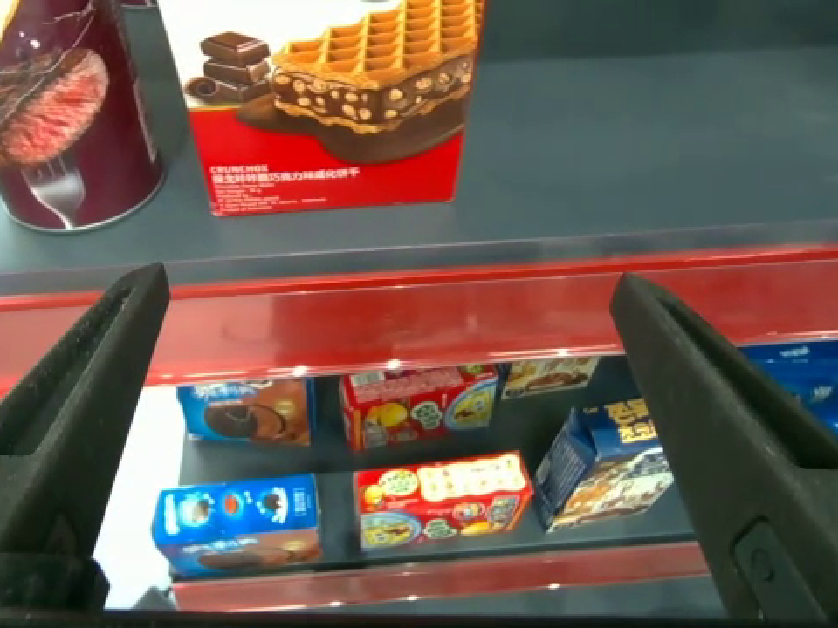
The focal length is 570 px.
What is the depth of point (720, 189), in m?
0.229
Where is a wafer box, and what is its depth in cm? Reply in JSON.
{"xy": [327, 84], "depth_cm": 18.3}
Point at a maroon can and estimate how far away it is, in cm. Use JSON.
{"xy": [27, 63], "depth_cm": 17.5}
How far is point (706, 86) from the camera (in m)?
0.280
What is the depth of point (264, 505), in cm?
46.5
